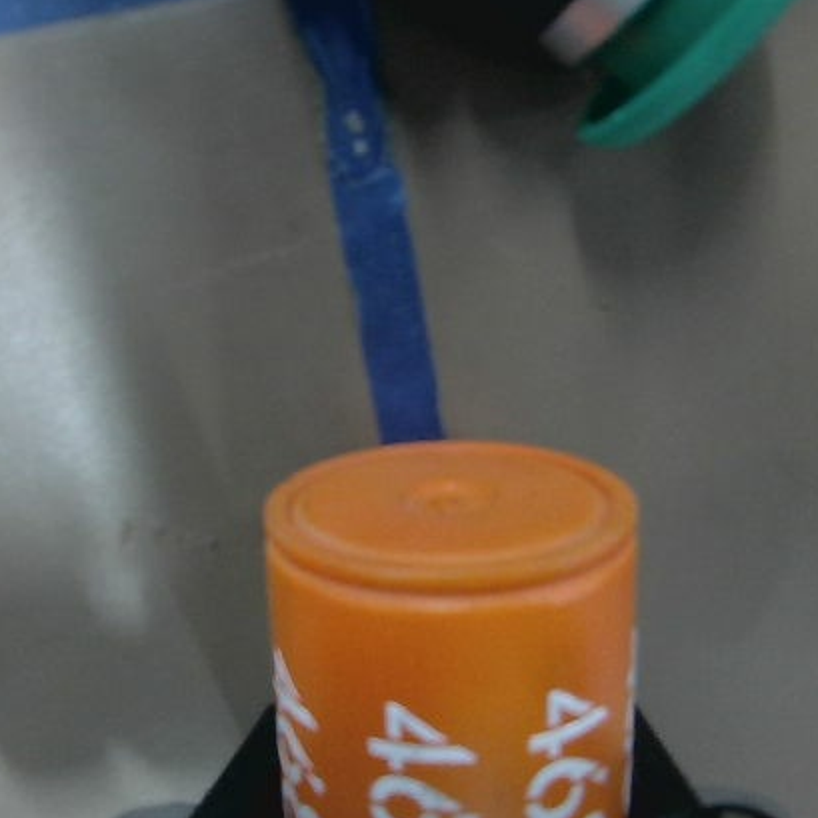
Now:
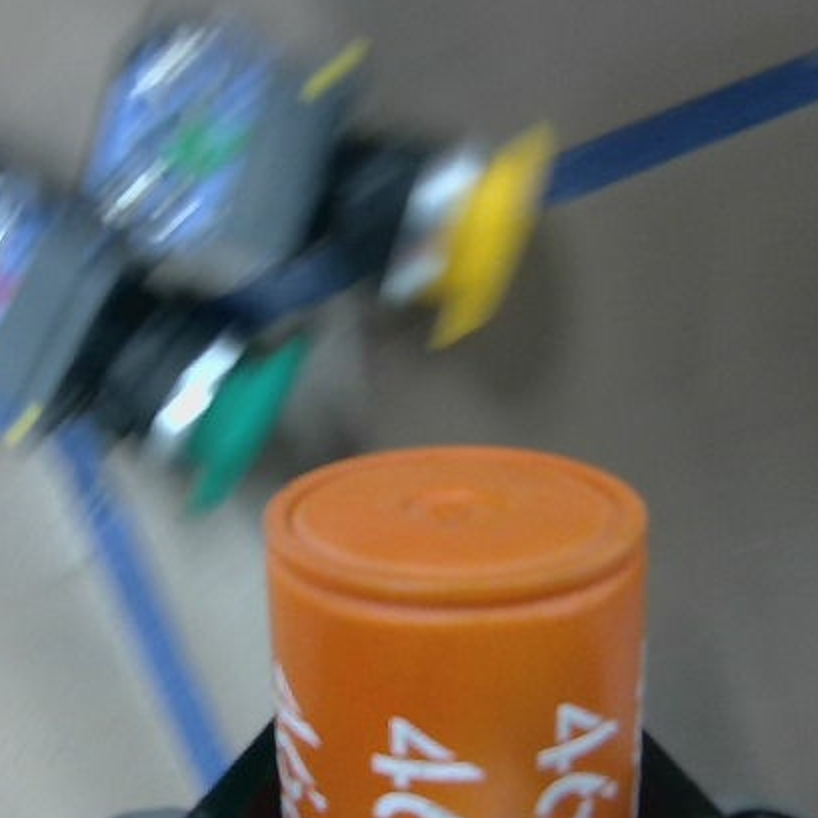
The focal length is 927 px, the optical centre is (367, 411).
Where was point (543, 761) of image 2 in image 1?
moved
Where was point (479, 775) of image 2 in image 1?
moved
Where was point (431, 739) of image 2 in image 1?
moved
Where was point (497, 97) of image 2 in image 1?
out of view
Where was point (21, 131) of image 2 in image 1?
out of view
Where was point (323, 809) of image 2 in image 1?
moved
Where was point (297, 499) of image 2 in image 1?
moved
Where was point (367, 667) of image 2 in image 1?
moved
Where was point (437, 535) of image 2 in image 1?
moved
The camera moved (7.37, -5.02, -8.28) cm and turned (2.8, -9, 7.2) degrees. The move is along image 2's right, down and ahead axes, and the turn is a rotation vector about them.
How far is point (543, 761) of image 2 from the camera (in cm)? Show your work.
Same point in image 1: it moved, so can't triangulate
Depth: about 9.8 cm
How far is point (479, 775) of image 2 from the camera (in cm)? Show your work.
Same point in image 1: it moved, so can't triangulate
Depth: about 9.7 cm
